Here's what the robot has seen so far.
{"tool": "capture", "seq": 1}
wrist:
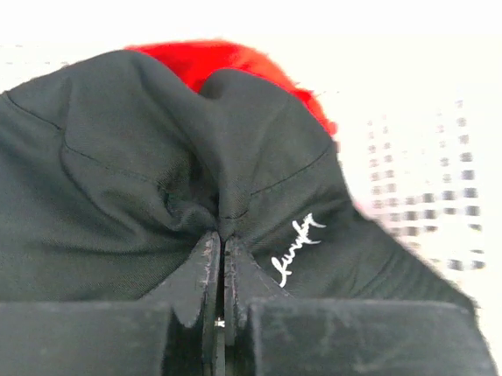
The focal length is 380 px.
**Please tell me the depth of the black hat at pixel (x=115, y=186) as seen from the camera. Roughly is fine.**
146 millimeters

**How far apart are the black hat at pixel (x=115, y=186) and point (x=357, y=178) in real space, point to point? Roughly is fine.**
184 millimeters

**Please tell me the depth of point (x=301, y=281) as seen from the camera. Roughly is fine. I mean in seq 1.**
160 millimeters

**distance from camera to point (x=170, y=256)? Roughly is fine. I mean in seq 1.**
152 millimeters

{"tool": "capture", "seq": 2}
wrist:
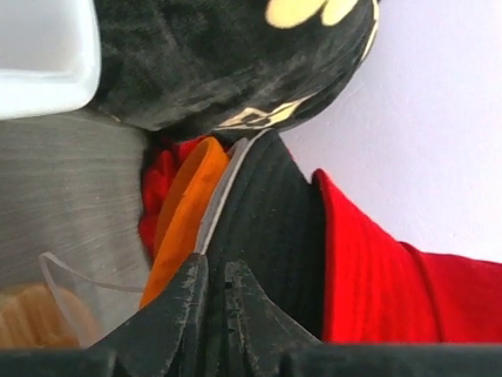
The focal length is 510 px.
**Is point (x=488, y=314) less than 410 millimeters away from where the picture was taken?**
yes

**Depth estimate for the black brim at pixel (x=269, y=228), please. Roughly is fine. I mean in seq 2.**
172 millimeters

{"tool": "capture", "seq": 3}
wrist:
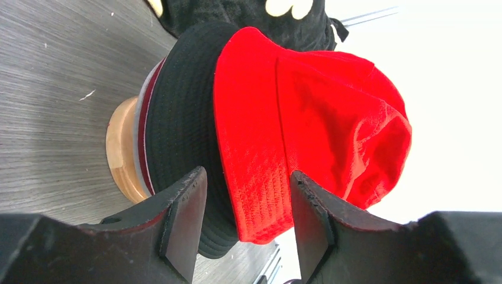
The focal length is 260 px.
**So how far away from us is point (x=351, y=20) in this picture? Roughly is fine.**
852 millimeters

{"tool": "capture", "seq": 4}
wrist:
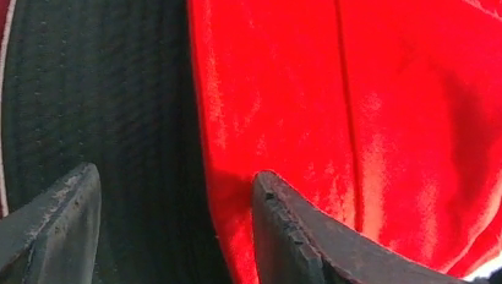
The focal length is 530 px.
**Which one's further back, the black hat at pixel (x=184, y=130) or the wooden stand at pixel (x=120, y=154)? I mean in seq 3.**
the wooden stand

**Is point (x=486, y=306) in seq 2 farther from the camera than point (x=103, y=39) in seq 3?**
no

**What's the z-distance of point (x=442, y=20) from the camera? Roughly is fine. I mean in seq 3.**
779 millimeters

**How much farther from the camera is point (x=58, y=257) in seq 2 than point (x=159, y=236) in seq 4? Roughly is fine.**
175 millimeters

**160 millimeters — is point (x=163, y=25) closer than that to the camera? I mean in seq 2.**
no

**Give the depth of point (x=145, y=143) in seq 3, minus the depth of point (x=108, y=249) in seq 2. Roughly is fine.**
-228 millimeters

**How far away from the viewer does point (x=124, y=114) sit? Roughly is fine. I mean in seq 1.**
156 millimeters

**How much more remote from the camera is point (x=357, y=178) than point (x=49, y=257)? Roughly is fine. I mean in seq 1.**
132 millimeters

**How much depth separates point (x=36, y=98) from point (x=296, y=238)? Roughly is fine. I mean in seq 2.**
30 millimeters

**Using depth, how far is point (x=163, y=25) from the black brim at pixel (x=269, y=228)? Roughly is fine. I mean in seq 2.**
205 millimeters

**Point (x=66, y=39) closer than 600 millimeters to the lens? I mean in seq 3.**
yes

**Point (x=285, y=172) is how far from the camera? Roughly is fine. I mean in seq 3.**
195 millimeters

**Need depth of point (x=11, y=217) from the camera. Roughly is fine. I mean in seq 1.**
146 millimeters

